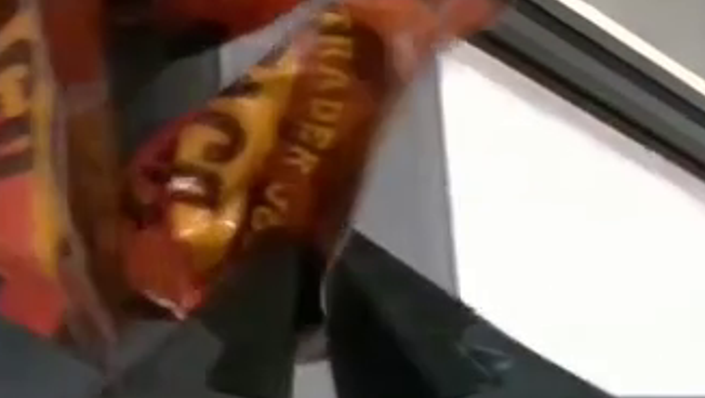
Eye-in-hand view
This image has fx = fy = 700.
Estimate the distance from the camera to the spot at pixel [455, 327].
[A] 4.0 cm [B] 14.4 cm [C] 7.6 cm [D] 2.1 cm
Answer: C
camera to the spot at pixel [245, 314] distance pls
[A] 7.5 cm [B] 4.5 cm [C] 21.5 cm [D] 12.7 cm
Answer: A
How far off is the spot at pixel [559, 37] from whoever took this picture?
[A] 13.1 cm [B] 46.7 cm [C] 88.0 cm [D] 24.8 cm
Answer: D
